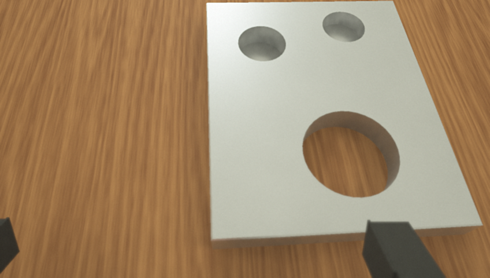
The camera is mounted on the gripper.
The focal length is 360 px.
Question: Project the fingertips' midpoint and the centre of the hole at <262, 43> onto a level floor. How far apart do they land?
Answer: 9.3 cm

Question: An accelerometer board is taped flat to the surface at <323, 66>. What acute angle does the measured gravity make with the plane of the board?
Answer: 90 degrees

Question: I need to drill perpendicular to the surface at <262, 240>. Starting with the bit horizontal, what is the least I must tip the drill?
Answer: 1 degree

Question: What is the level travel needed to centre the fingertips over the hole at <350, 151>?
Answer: 6.7 cm

